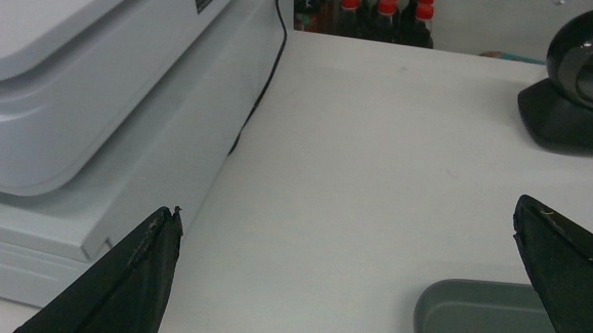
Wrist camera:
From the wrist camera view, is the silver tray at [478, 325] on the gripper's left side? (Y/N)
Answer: N
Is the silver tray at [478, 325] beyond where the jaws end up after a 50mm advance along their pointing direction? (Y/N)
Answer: Y
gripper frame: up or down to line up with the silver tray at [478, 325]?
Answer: down
